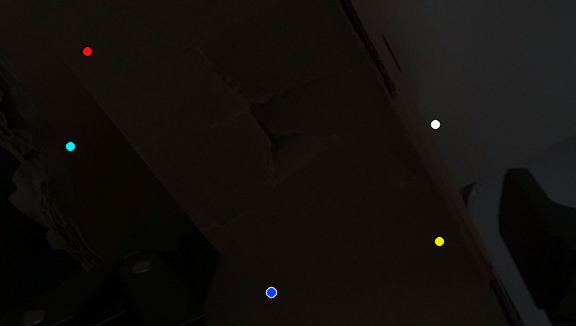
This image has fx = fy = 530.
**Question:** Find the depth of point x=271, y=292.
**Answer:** About 12.1 cm.

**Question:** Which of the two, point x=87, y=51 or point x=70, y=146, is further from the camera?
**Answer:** Point x=70, y=146, it's more distant.

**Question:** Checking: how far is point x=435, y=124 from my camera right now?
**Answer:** I'd estimate 35.7 cm.

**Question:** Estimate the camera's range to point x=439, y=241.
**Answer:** I'd say 11.5 cm.

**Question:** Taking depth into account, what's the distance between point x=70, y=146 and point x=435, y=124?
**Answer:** Around 25.2 cm, point to point.

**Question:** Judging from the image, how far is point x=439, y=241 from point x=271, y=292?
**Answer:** Just about 4.0 cm.

